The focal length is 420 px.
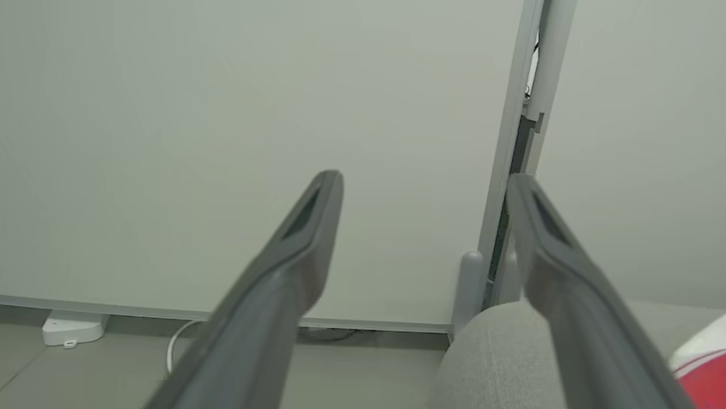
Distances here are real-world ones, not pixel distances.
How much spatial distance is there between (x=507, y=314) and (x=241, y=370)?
1.381ft

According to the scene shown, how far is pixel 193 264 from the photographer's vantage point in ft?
2.553

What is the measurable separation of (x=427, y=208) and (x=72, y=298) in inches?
25.42

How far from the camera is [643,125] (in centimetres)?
61.2

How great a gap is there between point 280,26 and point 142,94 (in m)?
0.232

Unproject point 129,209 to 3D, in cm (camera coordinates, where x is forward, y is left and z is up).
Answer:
(74.0, 37.4, -0.5)

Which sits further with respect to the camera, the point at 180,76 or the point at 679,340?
the point at 180,76

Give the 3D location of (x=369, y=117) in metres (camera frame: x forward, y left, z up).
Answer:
(0.646, -0.009, 0.135)

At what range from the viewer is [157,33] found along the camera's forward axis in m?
0.619

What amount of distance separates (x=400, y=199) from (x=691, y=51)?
0.517m

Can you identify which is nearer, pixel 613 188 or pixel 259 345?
pixel 259 345

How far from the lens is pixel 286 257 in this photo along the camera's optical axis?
0.272 ft

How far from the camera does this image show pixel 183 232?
752mm

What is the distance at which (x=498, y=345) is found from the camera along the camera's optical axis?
0.399m

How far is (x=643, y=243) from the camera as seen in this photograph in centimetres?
70.4

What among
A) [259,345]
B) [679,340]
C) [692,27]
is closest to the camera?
[259,345]

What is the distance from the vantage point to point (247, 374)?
67 mm

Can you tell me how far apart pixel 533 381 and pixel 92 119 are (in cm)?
69.8

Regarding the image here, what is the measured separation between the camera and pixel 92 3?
608 millimetres

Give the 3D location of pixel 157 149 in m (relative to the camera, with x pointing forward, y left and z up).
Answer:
(0.694, 0.314, 0.086)

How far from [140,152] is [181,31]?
202 millimetres

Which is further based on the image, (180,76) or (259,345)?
(180,76)

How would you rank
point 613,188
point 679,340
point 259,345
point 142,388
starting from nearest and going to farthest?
point 259,345 < point 679,340 < point 613,188 < point 142,388
